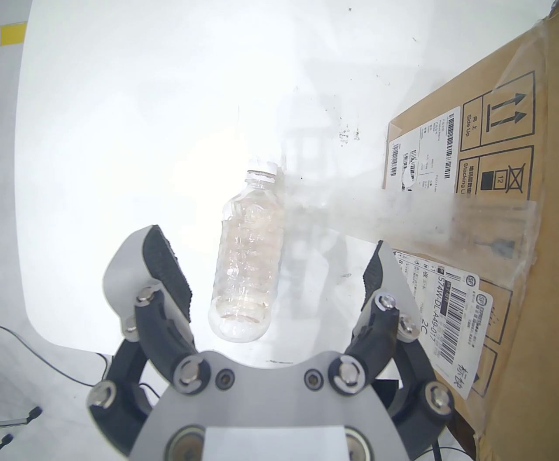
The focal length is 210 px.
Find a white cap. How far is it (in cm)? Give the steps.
Location: (255, 163)
Opposite edges: (248, 164), (277, 169)
Span in pixels = √((277 − 248)² + (169 − 164)²) = 29 px
Actual span ≈ 3.3 cm
Distance = focal length × actual span ÷ span in pixels = 210 × 3.3 ÷ 29 = 23.9 cm
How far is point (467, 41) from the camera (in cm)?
21.6
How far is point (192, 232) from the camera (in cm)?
24.7
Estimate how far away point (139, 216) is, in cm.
24.3
